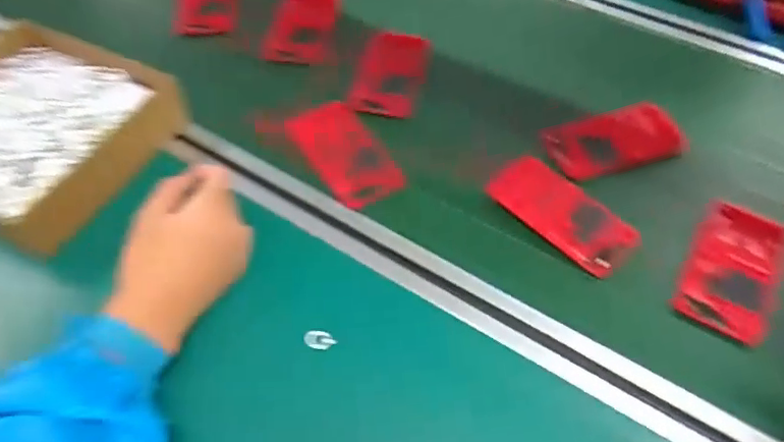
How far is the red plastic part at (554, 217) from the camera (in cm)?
50.1
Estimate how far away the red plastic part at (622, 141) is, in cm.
55.2
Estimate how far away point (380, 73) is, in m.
0.605
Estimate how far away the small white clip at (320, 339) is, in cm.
44.0
